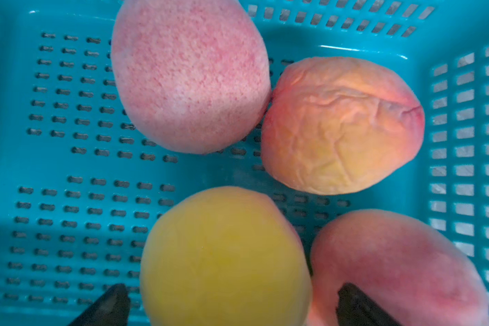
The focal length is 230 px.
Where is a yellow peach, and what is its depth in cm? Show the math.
Pixel: (224, 283)
Edges: (145, 309), (304, 257)
Apparent span = sqrt((304 - 145)**2 + (309 - 257)**2) = 167 px
Physical span ~ 6.2 cm
Depth = focal length * physical span / apparent span = 230 * 6.2 / 167 = 8.5 cm
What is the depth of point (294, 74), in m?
0.111
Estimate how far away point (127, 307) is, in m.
0.093
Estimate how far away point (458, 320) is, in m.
0.087
